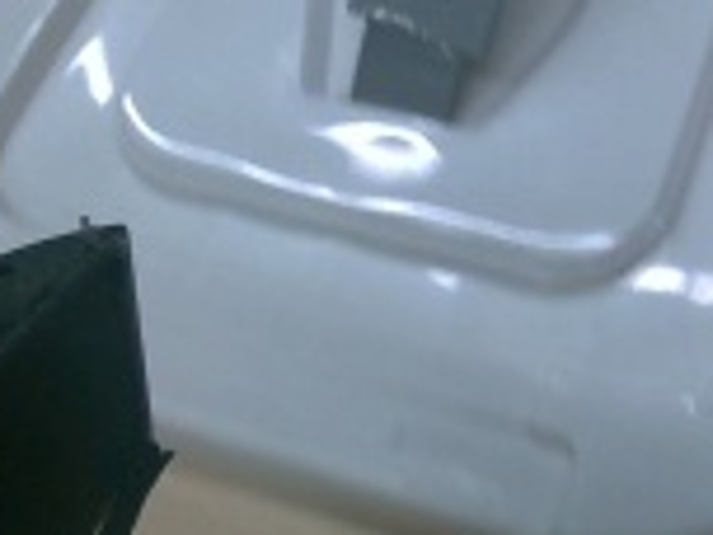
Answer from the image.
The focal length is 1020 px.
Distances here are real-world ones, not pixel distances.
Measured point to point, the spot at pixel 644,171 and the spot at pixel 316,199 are 53 mm apart.
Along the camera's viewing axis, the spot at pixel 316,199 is 167 mm out.
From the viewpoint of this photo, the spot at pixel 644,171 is 156 mm away.
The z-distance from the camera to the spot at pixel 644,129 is 160 mm.
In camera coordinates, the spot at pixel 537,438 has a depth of 142 mm.
